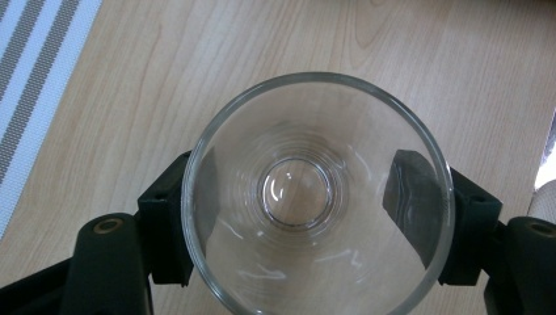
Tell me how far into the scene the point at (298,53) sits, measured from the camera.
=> 0.183 m
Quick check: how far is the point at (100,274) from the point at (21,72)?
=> 0.205 m
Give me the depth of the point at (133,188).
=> 0.178 m
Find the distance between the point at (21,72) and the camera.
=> 0.186 m
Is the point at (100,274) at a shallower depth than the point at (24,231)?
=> Yes
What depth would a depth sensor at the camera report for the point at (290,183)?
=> 0.173 m
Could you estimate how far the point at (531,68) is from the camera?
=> 0.179 m
